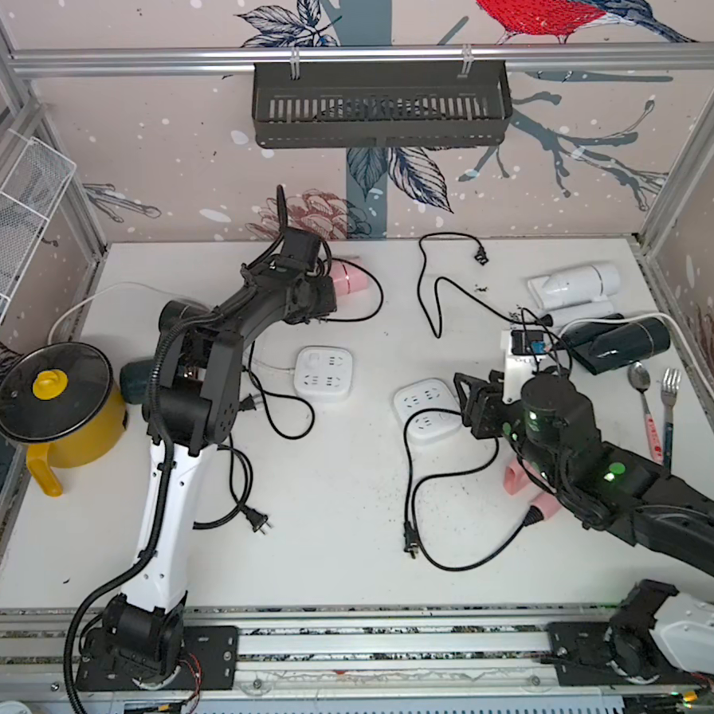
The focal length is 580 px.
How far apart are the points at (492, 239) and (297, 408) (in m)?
0.575
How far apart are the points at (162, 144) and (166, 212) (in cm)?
17.1
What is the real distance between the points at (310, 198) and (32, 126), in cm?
51.3
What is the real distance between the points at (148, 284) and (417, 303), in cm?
53.7
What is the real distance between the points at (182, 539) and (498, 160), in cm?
87.3
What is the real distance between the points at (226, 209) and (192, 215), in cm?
7.8
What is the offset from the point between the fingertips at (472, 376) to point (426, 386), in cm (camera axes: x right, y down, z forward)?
-4.1, 4.1, 15.8
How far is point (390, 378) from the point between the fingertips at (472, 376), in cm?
20.9
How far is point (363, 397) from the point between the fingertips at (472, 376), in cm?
23.8
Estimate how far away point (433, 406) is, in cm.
94.7
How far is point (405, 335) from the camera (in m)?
1.076
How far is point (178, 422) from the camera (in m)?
0.632
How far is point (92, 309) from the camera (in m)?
1.131
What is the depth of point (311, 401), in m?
0.984
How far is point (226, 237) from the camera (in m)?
1.267
